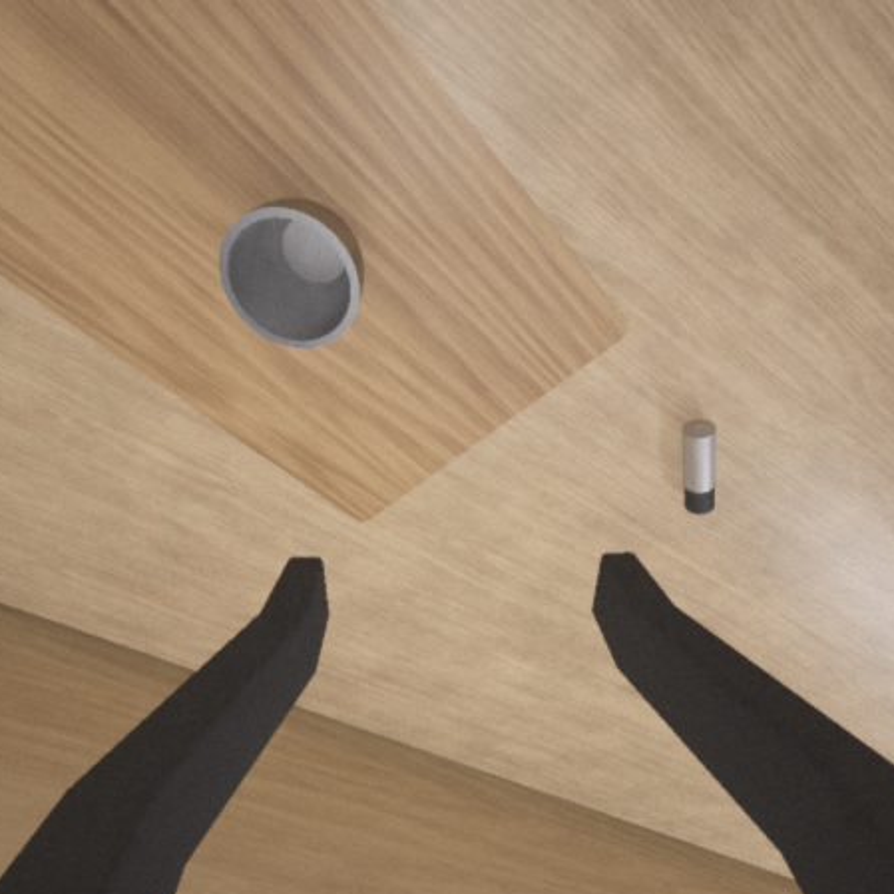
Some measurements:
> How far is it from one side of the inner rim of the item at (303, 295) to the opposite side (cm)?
5.4
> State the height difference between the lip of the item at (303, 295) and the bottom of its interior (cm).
4.5
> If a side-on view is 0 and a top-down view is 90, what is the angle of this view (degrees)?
52
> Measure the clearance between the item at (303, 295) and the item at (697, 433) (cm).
20.2
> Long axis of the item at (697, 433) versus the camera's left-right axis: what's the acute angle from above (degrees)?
73
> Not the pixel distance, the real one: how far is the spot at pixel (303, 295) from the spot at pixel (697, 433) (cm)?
23.5
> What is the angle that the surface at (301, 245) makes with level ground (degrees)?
0
